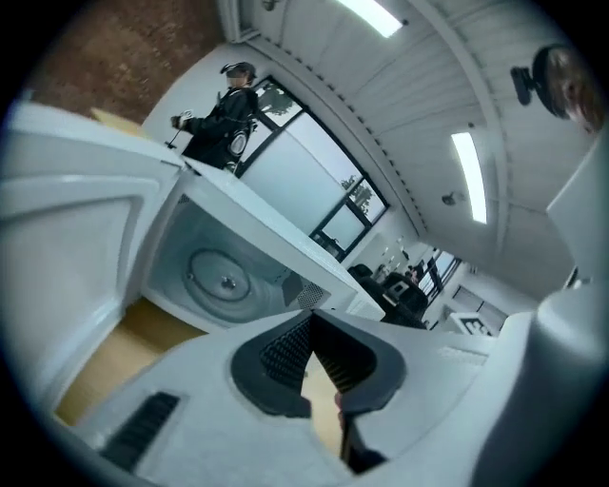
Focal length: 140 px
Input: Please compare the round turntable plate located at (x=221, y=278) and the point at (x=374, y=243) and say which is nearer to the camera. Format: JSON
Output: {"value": "round turntable plate located at (x=221, y=278)"}
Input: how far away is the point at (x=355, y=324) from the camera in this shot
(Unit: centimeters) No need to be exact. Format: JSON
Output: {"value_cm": 8}
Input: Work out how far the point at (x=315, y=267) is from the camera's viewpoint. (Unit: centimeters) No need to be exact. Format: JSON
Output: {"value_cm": 21}
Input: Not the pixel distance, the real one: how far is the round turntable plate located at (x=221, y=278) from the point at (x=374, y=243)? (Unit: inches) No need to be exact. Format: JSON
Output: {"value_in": 95}
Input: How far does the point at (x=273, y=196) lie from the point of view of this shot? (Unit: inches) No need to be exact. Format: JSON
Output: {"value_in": 77}
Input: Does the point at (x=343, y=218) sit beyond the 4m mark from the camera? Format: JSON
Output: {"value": false}
